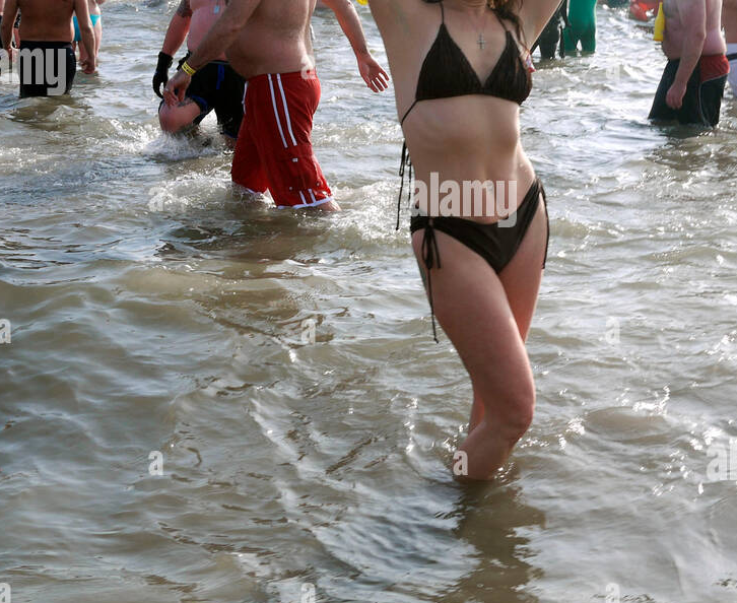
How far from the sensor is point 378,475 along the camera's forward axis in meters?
4.03

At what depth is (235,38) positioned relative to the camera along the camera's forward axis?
654 cm

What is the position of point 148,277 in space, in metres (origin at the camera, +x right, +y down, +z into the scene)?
(-1.15, -0.13, 6.07)

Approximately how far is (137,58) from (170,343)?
1122 centimetres

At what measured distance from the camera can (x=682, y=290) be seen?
5.78 meters

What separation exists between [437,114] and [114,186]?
5414 millimetres

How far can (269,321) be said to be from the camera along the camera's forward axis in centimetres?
553

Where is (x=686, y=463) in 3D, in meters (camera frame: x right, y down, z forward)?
(1.13, 0.58, 4.00)

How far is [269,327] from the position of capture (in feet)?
17.9

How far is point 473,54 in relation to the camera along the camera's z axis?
11.0ft

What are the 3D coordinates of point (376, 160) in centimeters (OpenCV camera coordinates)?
(6, -114, 915)

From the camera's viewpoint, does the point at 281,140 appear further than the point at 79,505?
Yes

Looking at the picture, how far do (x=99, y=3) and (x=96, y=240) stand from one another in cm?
917

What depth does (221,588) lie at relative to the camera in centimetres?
337

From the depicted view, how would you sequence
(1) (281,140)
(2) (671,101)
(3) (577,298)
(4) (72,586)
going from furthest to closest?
(2) (671,101) > (1) (281,140) > (3) (577,298) > (4) (72,586)

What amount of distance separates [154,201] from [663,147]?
4.26 m

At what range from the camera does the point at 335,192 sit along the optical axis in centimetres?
791

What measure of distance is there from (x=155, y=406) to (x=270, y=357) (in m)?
0.64

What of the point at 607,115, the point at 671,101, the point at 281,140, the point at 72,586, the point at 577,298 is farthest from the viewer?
the point at 607,115

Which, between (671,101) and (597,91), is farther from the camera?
(597,91)

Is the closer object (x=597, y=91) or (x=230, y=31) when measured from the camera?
(x=230, y=31)

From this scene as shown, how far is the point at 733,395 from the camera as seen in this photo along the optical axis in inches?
177

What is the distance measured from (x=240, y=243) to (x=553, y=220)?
1.98m
